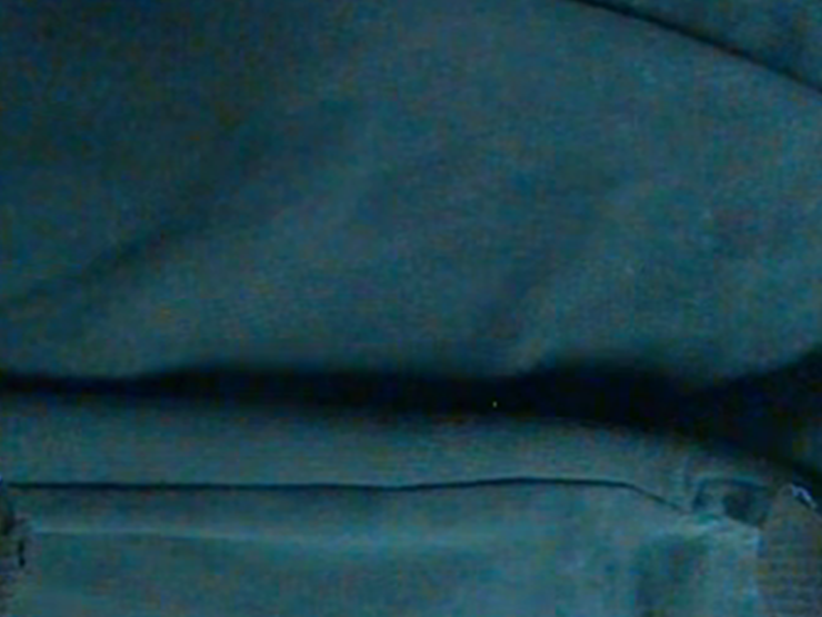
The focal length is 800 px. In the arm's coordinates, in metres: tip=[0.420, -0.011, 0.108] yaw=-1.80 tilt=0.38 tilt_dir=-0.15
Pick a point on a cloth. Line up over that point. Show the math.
Cloth: at (203, 213)
Spot straight below the gripper: (406, 339)
Gap right in the picture ~ -0.054 m
Gap up in the picture ~ 0.034 m
Picture right, in the arm's axes = (cos(yaw), sin(yaw)) = (cos(-1.80), sin(-1.80)) = (-0.227, -0.974)
Picture up, in the arm's axes = (-sin(yaw), cos(yaw)) = (0.974, -0.227)
Move = gap right * picture right + gap up * picture up = -0.054 * (-0.227, -0.974) + 0.034 * (0.974, -0.227) = (0.045, 0.045) m
Goal = tip + move = (0.420, -0.011) + (0.045, 0.045) = (0.465, 0.034) m
Length of the move = sqrt(0.045**2 + 0.045**2) = 0.064 m
Lined up already (within 0.02 m)? 0.064 >= 0.02, so no
